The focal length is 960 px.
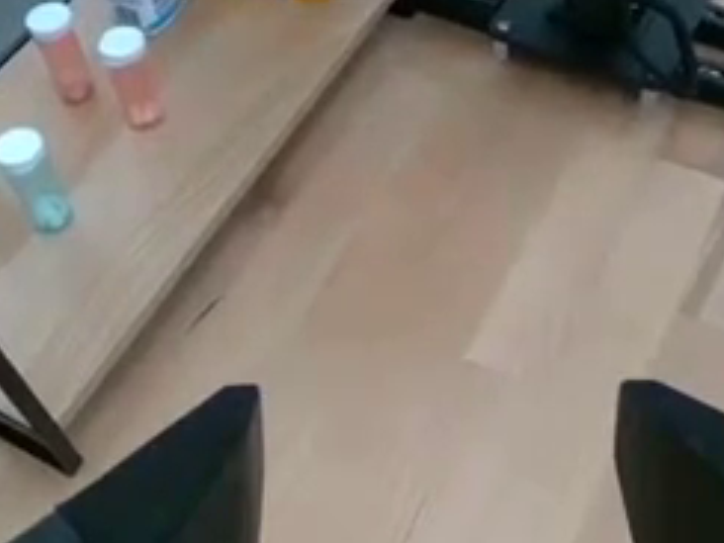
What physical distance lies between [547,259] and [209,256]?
20.3 cm

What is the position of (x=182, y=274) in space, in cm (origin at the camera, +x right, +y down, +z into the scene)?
(-10.8, 0.2, 57.7)

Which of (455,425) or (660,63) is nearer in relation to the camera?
(455,425)

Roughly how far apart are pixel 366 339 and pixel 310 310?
0.039 m

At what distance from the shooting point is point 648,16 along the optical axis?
0.641 metres

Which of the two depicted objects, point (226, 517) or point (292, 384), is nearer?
point (226, 517)

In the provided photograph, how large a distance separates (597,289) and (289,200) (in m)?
0.197

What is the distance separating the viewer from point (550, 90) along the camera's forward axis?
64.8cm

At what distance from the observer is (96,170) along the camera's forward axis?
0.568m

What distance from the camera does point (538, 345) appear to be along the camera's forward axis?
53.5cm

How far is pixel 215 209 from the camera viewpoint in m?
0.547

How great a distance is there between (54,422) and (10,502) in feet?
0.202

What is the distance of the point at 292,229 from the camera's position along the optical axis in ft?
1.942

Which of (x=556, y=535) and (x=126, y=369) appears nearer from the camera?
(x=556, y=535)

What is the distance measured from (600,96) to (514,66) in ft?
0.208

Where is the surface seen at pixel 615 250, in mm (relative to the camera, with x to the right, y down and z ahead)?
(151, -12, 569)

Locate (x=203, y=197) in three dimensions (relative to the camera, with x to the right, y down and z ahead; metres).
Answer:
(-0.091, -0.043, 0.553)

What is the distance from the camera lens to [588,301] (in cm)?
55.0

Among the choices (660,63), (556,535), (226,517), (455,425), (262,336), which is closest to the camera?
(226,517)

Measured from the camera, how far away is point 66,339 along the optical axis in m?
0.502

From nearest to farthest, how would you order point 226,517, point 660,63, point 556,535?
point 226,517
point 556,535
point 660,63

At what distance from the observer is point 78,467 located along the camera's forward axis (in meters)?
0.508

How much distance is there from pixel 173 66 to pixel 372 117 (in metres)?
0.134
